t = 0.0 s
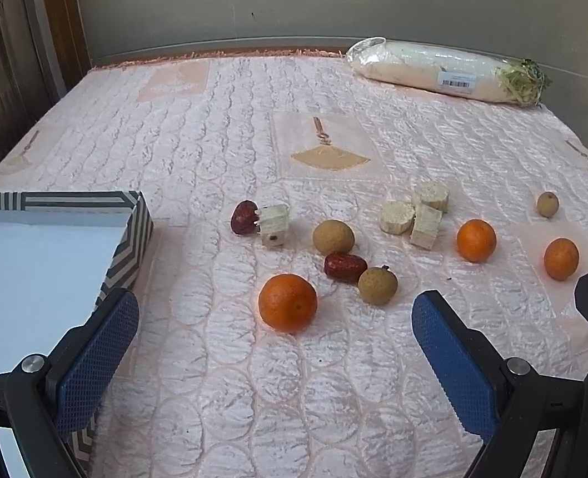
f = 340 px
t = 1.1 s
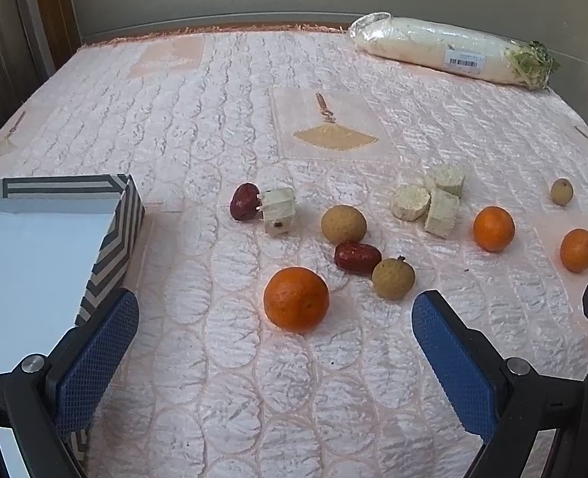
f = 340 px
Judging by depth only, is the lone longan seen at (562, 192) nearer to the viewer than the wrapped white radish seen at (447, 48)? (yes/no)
yes
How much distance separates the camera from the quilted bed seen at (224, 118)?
12.3 in
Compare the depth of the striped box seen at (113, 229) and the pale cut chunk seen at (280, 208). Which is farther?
the pale cut chunk
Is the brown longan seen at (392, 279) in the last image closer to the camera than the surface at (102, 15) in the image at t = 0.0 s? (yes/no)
yes
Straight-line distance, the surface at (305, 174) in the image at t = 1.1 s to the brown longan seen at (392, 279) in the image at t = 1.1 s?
4.5 in
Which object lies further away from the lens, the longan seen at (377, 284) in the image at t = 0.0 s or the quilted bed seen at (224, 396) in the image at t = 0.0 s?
the longan
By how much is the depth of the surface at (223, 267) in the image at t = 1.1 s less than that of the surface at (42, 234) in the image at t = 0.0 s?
1.4 in
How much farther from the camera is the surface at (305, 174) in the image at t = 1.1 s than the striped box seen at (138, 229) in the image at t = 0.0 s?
1.5 in
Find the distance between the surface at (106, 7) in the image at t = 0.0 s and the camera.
21.8 in
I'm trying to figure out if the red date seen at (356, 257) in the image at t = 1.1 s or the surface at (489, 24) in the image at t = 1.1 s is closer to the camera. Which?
the red date seen at (356, 257) in the image at t = 1.1 s
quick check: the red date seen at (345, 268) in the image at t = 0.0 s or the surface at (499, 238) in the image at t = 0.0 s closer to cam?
the red date seen at (345, 268) in the image at t = 0.0 s
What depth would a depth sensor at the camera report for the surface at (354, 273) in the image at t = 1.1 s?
8.1 in
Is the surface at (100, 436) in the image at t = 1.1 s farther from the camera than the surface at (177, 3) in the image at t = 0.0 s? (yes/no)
no
